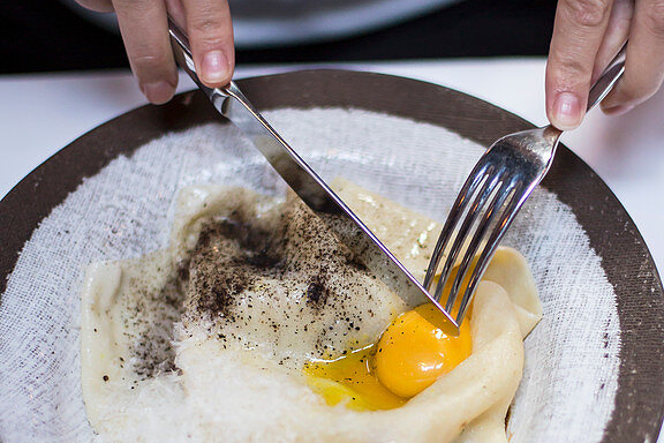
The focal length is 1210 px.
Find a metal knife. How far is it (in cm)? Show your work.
Pixel: (310, 185)
Opposite edges: (167, 17), (450, 332)
Size in pixels = sqrt((450 - 167)^2 + (332 - 17)^2) = 423 px
Real size: about 16.4 cm
Distance from the camera = focal length * real size / size in pixels = 1210 * 16.4 / 423 = 46.9 cm
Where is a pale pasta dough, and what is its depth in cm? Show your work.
Pixel: (256, 400)
Opposite edges: (85, 381), (512, 392)
Size in pixels = sqrt((512 - 85)^2 + (392 - 381)^2) = 427 px
Real size: about 15.0 cm
Distance from the camera = focal length * real size / size in pixels = 1210 * 15.0 / 427 = 42.5 cm
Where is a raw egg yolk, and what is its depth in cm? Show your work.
Pixel: (392, 362)
Opposite edges: (318, 392), (468, 330)
Size in pixels = sqrt((468 - 318)^2 + (392 - 330)^2) = 162 px
Real size: about 6.1 cm
Distance from the camera = focal length * real size / size in pixels = 1210 * 6.1 / 162 = 45.6 cm
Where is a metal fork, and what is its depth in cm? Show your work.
Pixel: (495, 202)
Opposite edges: (431, 294), (625, 47)
Size in pixels = sqrt((625 - 431)^2 + (294 - 47)^2) = 314 px
Real size: about 11.4 cm
Distance from the camera = focal length * real size / size in pixels = 1210 * 11.4 / 314 = 43.9 cm
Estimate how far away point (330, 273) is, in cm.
47.2
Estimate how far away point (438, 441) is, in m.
0.420
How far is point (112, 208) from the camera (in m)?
0.462
